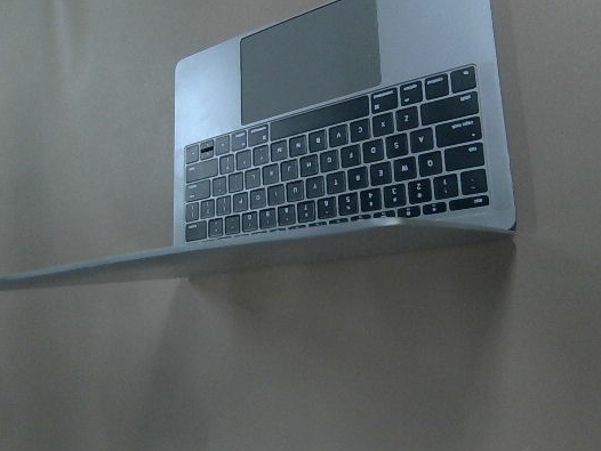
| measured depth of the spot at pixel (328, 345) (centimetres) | 40.4 |
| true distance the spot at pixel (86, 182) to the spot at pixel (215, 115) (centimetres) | 20.0 |
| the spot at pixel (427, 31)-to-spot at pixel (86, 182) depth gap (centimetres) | 21.2 |
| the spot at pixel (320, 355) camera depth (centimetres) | 40.7 |
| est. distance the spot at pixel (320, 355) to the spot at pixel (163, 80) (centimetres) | 33.0 |
